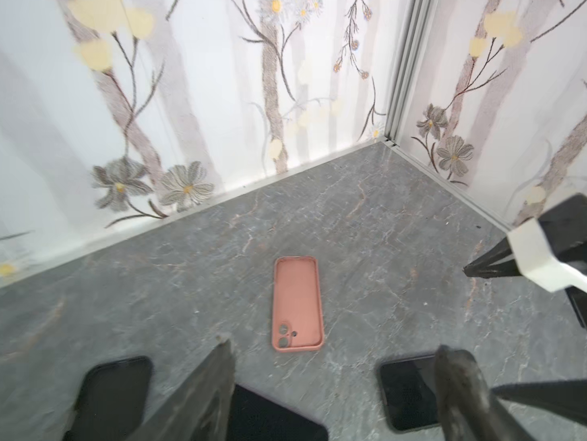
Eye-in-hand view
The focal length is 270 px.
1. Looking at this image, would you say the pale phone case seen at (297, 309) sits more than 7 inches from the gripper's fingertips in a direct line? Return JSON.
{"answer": true}
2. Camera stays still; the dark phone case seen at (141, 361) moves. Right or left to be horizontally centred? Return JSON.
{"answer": "right"}
